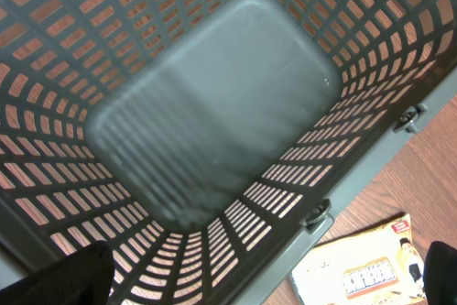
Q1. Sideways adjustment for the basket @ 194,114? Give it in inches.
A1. Left by 4.1 inches

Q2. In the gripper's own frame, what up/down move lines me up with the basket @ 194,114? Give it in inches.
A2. Down by 2.9 inches

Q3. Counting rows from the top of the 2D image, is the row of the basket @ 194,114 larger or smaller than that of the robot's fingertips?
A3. Smaller

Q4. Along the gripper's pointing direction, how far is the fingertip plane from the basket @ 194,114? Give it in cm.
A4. 35.7 centimetres

